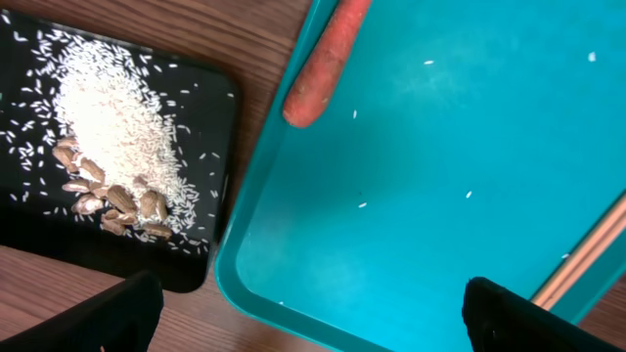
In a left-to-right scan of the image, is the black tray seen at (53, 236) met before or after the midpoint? before
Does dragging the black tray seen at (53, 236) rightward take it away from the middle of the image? no
